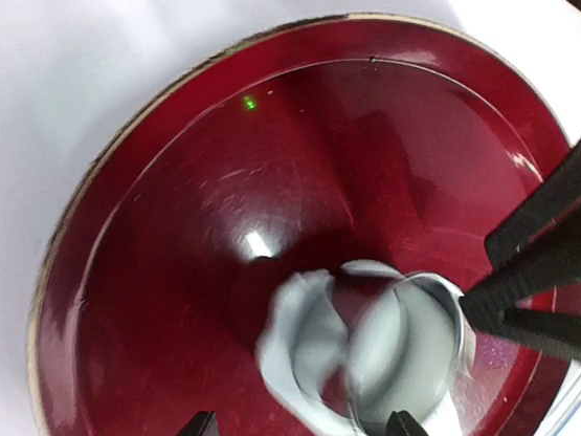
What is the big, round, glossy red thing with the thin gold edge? A plate
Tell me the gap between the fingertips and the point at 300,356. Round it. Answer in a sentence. The fingertips are 0.04 m from the point at 300,356.
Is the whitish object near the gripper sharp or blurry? Blurry
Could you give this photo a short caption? A black gripper reaches over a shiny red plate with a curled whitish object on it.
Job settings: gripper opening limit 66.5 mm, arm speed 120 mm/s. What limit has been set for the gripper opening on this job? 66.5 mm
